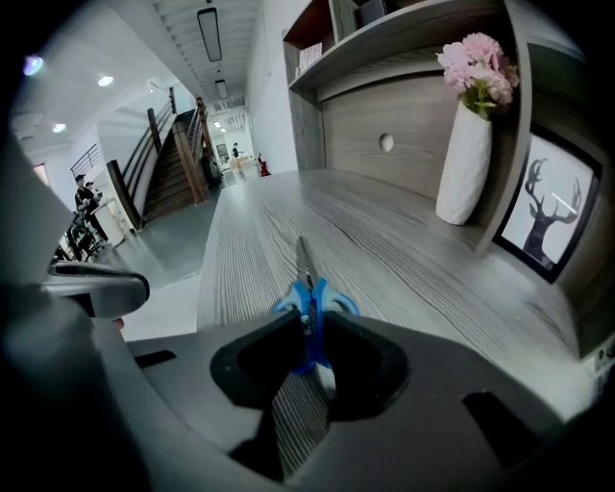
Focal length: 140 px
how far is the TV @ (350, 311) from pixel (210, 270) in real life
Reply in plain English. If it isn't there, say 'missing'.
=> missing
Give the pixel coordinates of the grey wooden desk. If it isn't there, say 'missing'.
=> (385, 280)
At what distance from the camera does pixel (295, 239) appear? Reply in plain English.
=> From the viewpoint of this photo, pixel (295, 239) is 19.5 cm away.
